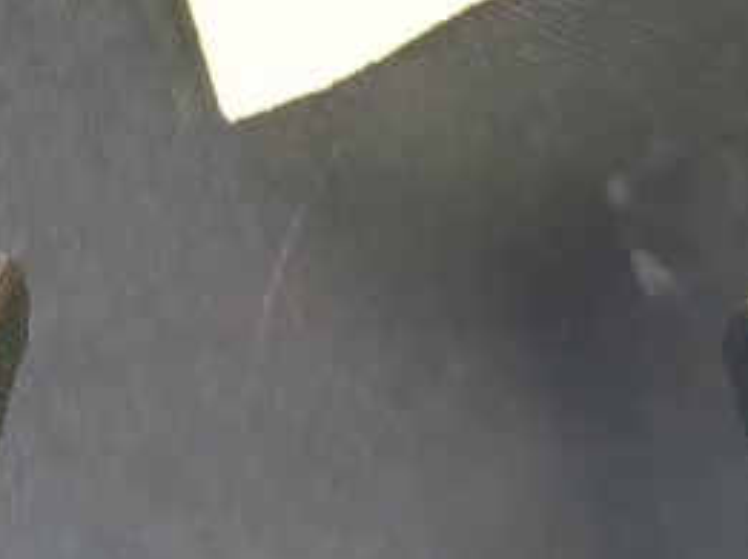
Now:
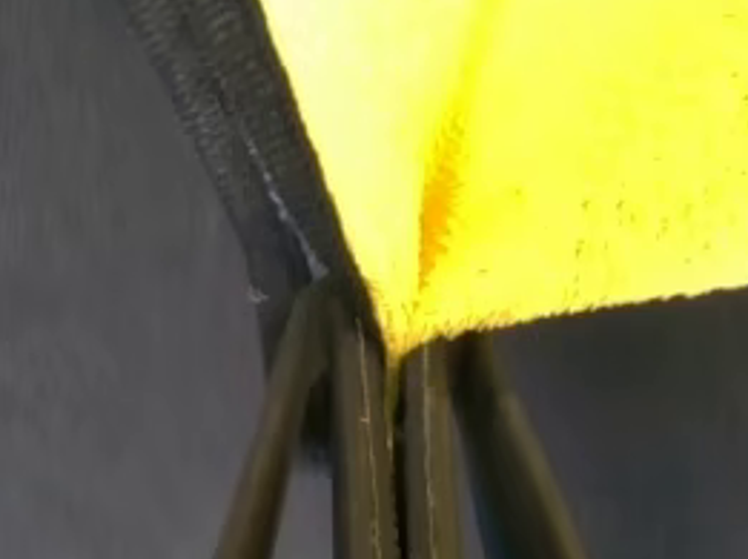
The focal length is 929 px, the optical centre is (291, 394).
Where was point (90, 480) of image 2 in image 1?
[132, 526]
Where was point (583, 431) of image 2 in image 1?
[568, 507]
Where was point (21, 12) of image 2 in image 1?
[121, 131]
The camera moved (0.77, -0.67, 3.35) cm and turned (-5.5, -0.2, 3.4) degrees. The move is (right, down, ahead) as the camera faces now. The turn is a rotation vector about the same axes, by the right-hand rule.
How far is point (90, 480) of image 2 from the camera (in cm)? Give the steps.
In image 1: (132, 526)
Lens distortion: small
Corrected for the turn = (132, 526) rotated by (5.5, 0.2, -3.4) degrees = (142, 445)
Parallax in x = 142 - 90 = 52 px
Pixels from centre = 142 - 291 = -149 px
Depth = (focal length * move right - pixels from centre * move ahead) / parallax = (929 * 0.77 - (-149) * 3.35) / 52 = (715.33 - (-499.15)) / 52 = 1214.48 / 52 = 23.4 cm
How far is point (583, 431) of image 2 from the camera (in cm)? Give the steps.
In image 1: (568, 507)
Lens distortion: small
Corrected for the turn = (568, 507) rotated by (5.5, 0.2, -3.4) degrees = (573, 401)
Parallax in y = 401 - 431 = -30 px
Pixels from centre = 401 - 394 = 7 px
Depth = (focal length * move down - pixels from centre * move ahead) / parallax = (929 * (-0.67) - 7 * 3.35) / (-30) = (-622.43 - 23.45) / (-30) = -645.88 / (-30) = 21.5 cm
